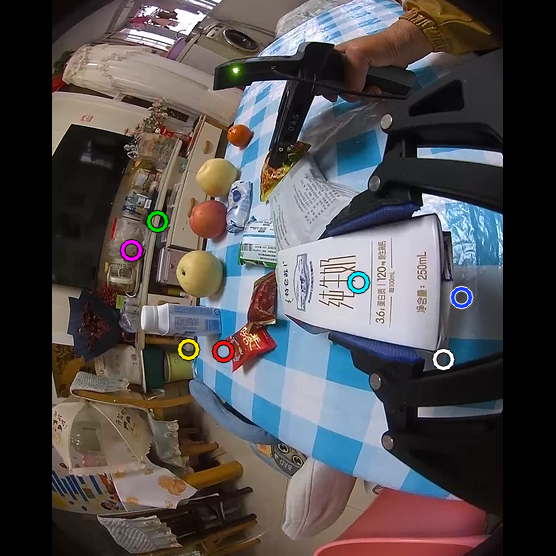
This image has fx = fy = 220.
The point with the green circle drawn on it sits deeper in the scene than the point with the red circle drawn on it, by 33.3 inches.
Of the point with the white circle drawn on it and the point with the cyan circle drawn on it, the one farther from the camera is the point with the white circle drawn on it.
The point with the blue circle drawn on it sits 4.8 inches from the camera.
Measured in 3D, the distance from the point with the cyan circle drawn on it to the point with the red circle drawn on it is 12.1 inches.
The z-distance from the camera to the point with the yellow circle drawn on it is 50.9 inches.
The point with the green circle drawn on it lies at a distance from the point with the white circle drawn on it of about 57.1 inches.
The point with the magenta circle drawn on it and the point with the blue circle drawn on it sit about 55.8 inches from each other.
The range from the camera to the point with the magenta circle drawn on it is 43.0 inches.
